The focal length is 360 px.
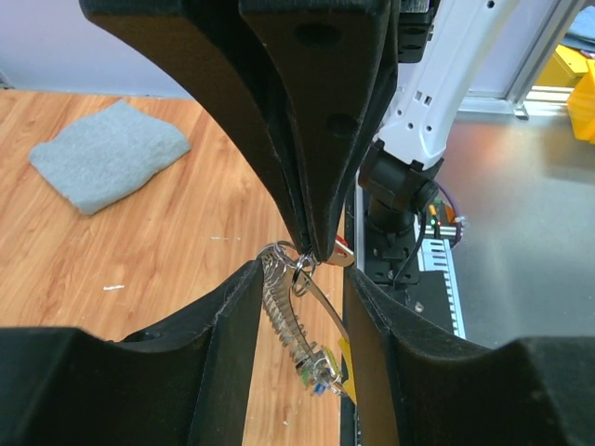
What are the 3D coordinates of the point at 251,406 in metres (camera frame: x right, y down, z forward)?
(-0.056, 0.195, 0.390)

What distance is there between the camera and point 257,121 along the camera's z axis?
91mm

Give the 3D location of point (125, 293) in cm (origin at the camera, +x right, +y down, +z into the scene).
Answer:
(-22.6, 8.5, 46.0)

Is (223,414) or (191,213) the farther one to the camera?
(191,213)

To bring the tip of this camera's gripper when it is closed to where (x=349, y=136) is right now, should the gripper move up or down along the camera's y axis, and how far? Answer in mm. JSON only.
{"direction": "up", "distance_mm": 41}

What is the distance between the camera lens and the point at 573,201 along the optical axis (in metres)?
0.55

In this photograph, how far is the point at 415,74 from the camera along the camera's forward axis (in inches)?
13.41

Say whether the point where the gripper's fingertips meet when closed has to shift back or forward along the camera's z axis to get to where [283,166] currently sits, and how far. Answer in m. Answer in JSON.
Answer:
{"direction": "back", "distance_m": 0.041}

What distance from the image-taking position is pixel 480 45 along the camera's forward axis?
0.30 meters

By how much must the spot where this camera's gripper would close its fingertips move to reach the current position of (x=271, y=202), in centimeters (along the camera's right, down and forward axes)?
(-4.7, -5.5, 39.3)

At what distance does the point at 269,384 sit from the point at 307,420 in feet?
0.18

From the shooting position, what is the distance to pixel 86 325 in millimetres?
436

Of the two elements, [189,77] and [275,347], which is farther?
[275,347]

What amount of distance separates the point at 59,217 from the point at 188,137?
0.758 ft

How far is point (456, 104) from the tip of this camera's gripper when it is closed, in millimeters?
273

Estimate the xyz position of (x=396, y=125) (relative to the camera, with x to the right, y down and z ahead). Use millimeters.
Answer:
(96, -103, 373)

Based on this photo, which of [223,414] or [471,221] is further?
[471,221]

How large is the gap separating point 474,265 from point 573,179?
9.94 inches

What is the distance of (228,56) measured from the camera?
69 mm

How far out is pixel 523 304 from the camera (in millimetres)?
457

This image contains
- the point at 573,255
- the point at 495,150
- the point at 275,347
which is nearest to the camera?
the point at 275,347

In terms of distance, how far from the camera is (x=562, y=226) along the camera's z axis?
524 mm

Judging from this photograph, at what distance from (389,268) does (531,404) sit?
455 millimetres

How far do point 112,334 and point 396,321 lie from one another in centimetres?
43.9

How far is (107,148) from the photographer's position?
1.869 feet

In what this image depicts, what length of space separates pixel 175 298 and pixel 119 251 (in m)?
0.11

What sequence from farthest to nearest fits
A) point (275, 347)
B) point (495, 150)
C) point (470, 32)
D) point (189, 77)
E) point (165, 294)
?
point (495, 150), point (165, 294), point (275, 347), point (470, 32), point (189, 77)
